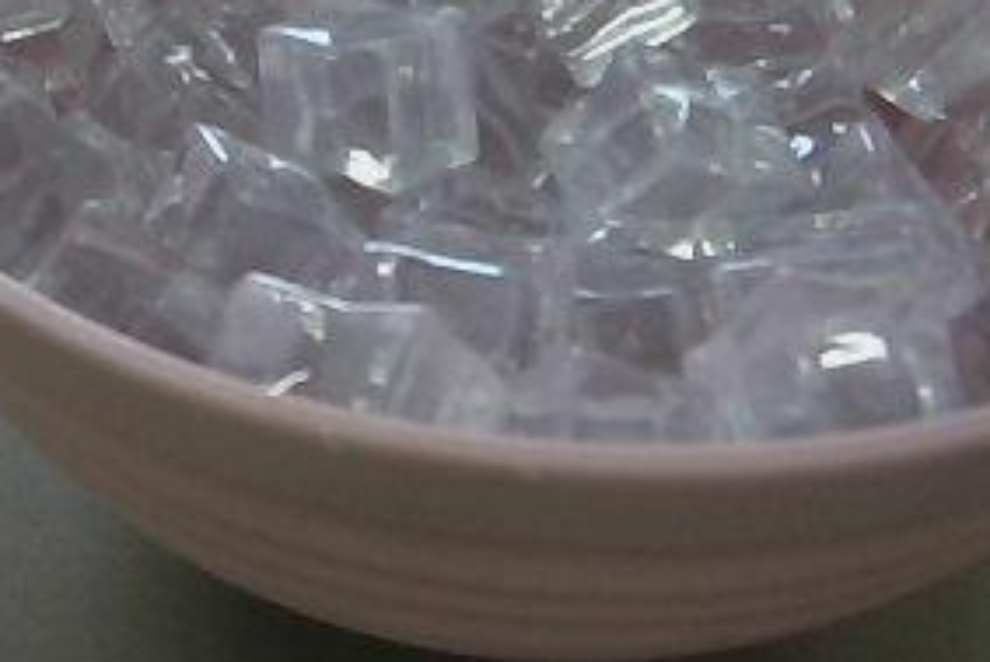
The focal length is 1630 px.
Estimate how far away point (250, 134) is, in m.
0.218
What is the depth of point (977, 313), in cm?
19.0
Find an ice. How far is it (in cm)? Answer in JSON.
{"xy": [365, 82], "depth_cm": 22.0}
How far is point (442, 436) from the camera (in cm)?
13.4
